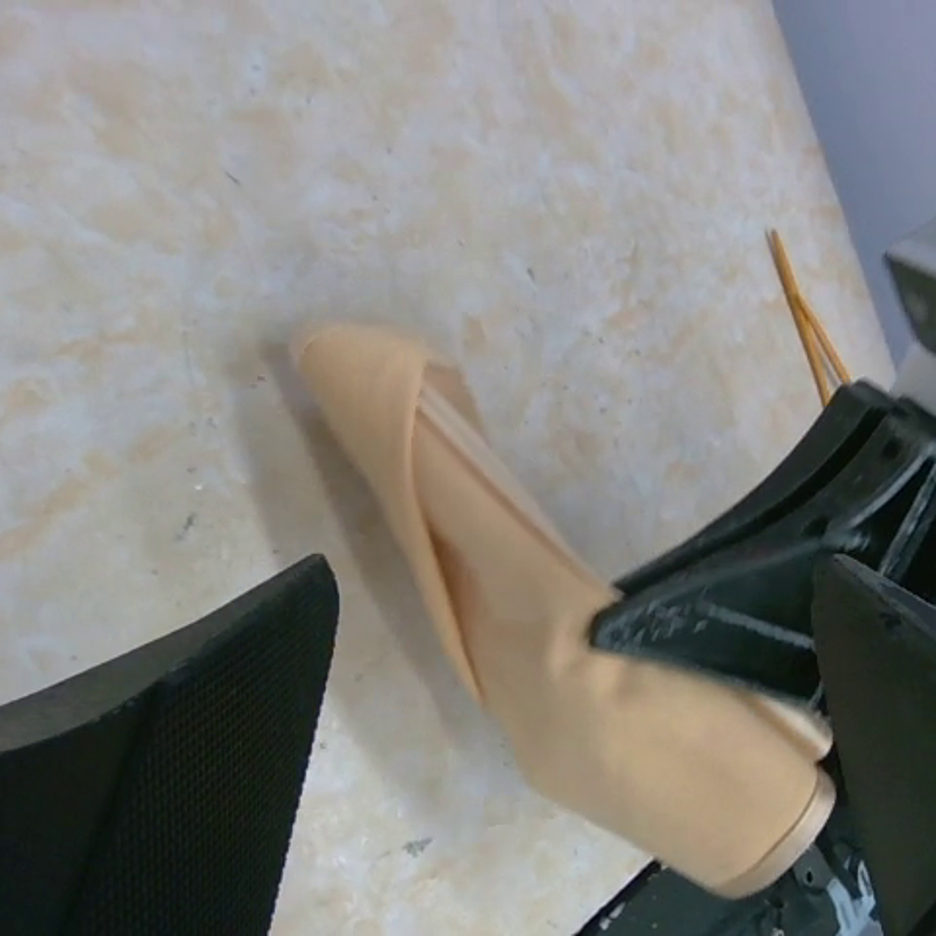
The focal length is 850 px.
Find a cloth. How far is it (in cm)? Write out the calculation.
Location: (673, 755)
Opposite edges: (324, 416), (790, 862)
Size in pixels = √((790 - 324)² + (862 - 416)²) = 645 px
Real size ≈ 23.1 cm
Depth = focal length · real size / size in pixels = 850 · 23.1 / 645 = 30.4 cm
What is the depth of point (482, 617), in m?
0.291
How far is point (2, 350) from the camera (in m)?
0.277
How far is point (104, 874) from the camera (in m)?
0.076
